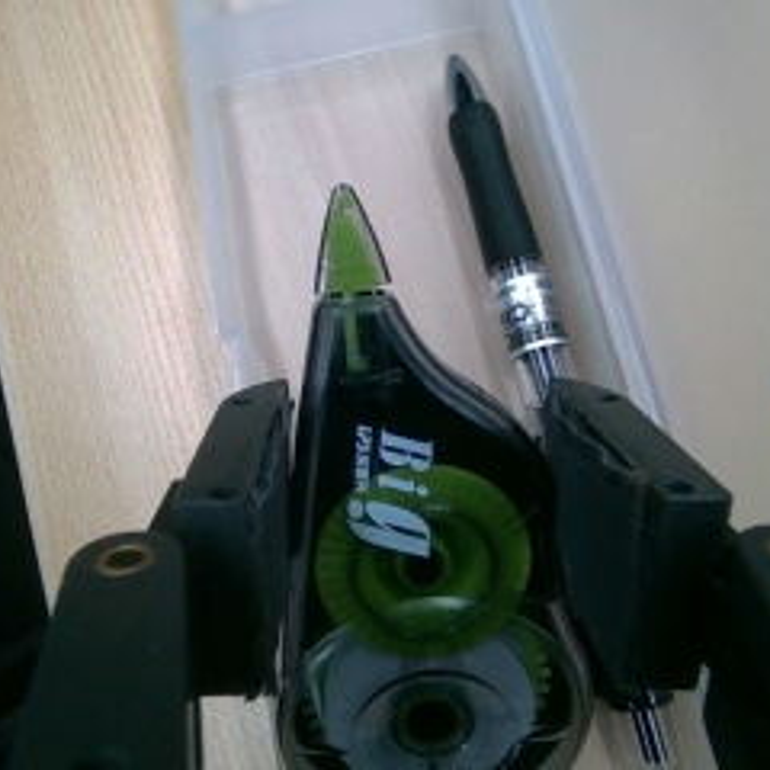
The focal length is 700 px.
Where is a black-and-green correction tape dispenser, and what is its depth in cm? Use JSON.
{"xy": [431, 665], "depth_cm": 8.6}
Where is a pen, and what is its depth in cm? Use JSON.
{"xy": [521, 290], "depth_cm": 14.0}
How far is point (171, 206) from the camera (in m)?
0.164
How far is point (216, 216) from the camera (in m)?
0.162
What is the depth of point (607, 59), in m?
0.164
